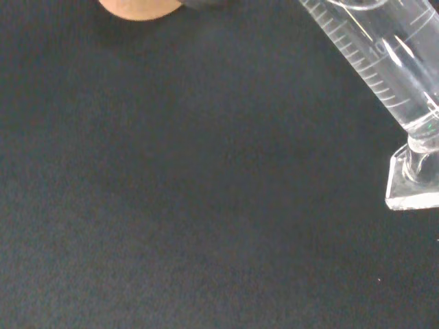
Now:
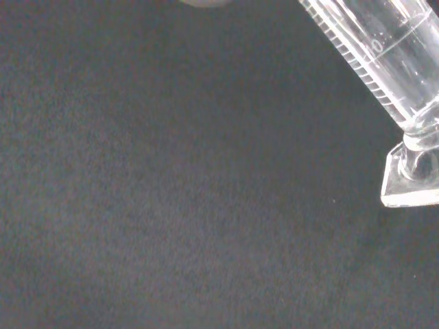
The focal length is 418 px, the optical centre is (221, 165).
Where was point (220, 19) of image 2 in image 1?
[223, 85]
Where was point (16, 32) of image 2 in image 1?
[27, 116]
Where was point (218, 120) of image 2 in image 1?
[225, 186]
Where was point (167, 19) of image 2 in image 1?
[170, 90]
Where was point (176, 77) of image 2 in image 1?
[179, 144]
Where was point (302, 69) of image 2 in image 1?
[313, 125]
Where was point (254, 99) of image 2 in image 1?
[263, 160]
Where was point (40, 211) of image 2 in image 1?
[30, 303]
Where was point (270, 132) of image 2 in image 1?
[285, 195]
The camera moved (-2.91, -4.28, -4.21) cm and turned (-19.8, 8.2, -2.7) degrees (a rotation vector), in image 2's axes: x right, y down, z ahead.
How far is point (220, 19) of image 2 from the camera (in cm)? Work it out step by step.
Same point in image 1: (223, 85)
Lens distortion: small
Without the rotation = (223, 85) rotated by (19.8, -8.2, 2.7) degrees = (166, -86)
Disparity in y = -86 − 19 = -105 px
Pixels from centre = -86 − 165 = -251 px
Depth = (focal length × move down − pixels from centre × move ahead) ÷ disparity = (418 × (-4.28) − (-251) × (-4.21)) ÷ (-105) = (-1789.04 − 1056.71) ÷ (-105) = -2845.75 ÷ (-105) = 27.1 cm
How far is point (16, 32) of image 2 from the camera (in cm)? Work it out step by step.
Same point in image 1: (27, 116)
Lens distortion: small
Without the rotation = (27, 116) rotated by (19.8, -8.2, 2.7) degrees = (-75, -69)
Disparity in y = -69 − 32 = -101 px
Pixels from centre = -69 − 165 = -234 px
Depth = (focal length × move down − pixels from centre × move ahead) ÷ disparity = (418 × (-4.28) − (-234) × (-4.21)) ÷ (-101) = (-1789.04 − 985.14) ÷ (-101) = -2774.18 ÷ (-101) = 27.5 cm
